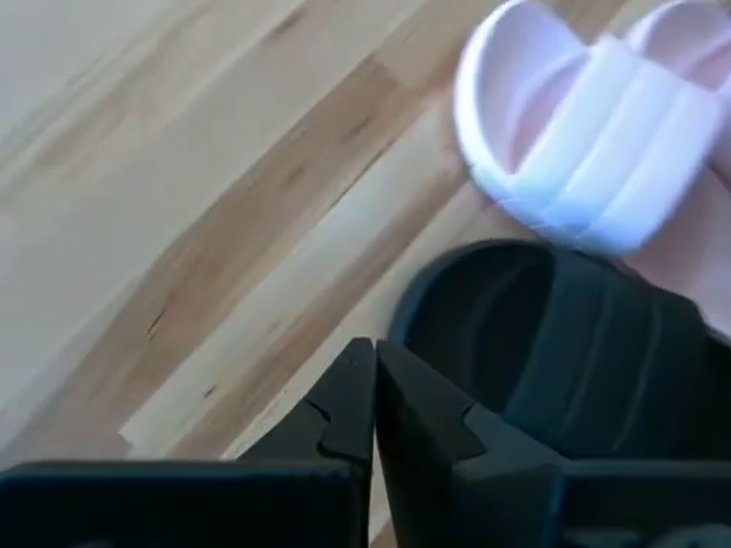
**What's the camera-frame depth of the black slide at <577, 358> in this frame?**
9.0 inches.

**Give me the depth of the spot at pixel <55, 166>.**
8.6 inches.

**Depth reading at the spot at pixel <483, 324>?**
9.7 inches.

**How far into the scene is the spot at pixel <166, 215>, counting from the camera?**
9.1 inches.

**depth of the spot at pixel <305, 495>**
1.4 inches.

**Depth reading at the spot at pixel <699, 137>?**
9.9 inches.

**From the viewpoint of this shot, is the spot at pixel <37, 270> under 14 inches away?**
Yes.

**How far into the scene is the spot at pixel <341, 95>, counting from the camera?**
10.3 inches.

